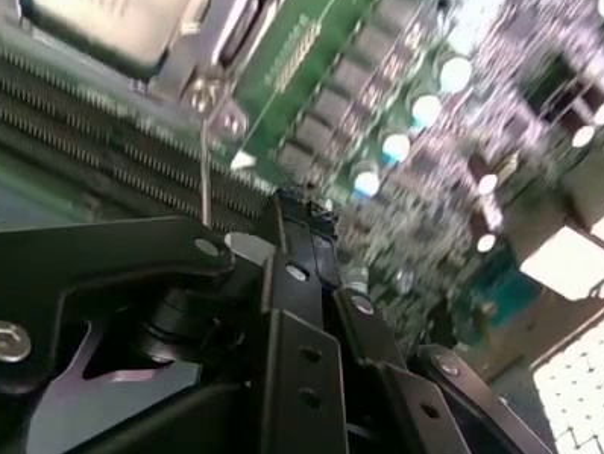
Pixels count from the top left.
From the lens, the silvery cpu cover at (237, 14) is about 16.4 centimetres away.
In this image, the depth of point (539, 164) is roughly 19.3 centimetres.
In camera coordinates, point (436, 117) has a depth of 18.6 centimetres.
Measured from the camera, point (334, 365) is 9.2 centimetres away.
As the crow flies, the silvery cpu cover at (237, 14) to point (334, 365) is 10.8 centimetres.
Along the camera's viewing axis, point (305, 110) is 18.3 centimetres out.
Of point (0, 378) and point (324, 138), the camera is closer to point (0, 378).
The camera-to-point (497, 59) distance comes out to 17.6 centimetres.
